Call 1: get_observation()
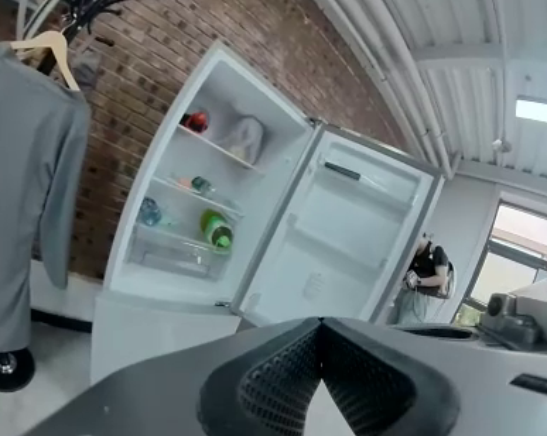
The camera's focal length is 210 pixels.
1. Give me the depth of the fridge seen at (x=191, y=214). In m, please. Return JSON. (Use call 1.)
{"estimate_m": 1.09}
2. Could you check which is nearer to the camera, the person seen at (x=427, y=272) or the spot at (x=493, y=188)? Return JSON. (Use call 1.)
{"estimate": "person seen at (x=427, y=272)"}
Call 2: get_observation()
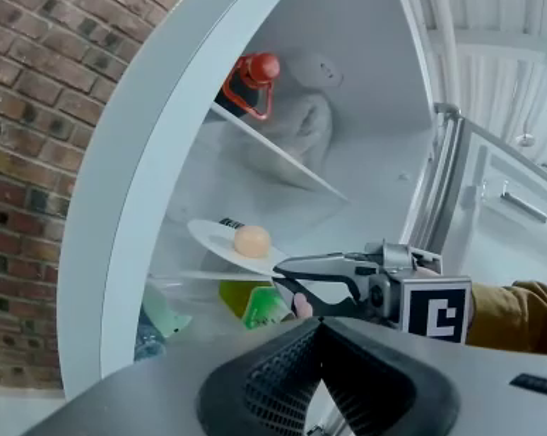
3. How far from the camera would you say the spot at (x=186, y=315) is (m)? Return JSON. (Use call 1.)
{"estimate_m": 0.70}
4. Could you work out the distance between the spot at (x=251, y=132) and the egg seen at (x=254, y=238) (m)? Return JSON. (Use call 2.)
{"estimate_m": 0.14}
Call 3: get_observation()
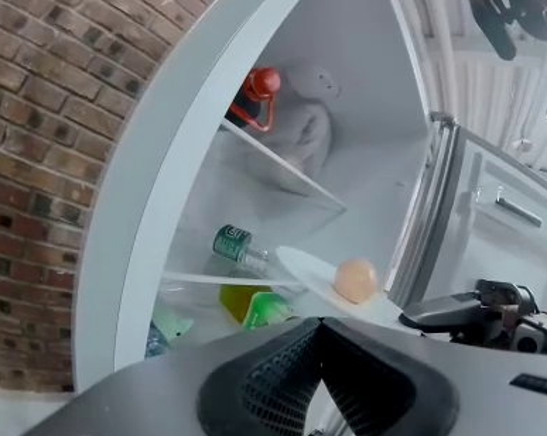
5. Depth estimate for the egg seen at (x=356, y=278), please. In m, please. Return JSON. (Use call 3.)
{"estimate_m": 0.18}
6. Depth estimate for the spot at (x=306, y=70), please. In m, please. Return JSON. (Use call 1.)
{"estimate_m": 1.30}
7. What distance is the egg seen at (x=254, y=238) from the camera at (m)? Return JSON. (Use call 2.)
{"estimate_m": 0.27}
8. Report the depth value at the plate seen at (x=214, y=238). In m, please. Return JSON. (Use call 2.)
{"estimate_m": 0.27}
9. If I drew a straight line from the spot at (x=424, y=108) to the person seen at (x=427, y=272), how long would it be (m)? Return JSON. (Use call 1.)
{"estimate_m": 1.56}
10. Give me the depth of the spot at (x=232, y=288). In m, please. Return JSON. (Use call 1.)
{"estimate_m": 0.87}
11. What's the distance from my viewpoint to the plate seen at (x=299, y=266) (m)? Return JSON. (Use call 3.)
{"estimate_m": 0.18}
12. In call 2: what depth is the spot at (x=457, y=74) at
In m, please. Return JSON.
{"estimate_m": 1.05}
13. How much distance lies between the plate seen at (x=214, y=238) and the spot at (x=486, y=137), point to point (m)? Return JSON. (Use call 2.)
{"estimate_m": 0.57}
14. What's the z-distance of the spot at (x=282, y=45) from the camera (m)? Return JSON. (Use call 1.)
{"estimate_m": 1.16}
